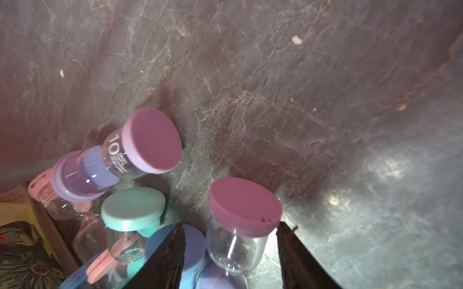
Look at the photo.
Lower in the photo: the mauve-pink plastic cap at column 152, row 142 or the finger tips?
the finger tips
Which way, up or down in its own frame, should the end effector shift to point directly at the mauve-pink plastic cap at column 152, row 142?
up
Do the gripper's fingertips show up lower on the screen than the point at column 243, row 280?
no
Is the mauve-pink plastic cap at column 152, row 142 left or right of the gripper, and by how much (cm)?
left 5.1 centimeters
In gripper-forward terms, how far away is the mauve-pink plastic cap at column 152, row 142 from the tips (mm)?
about 32 millimeters
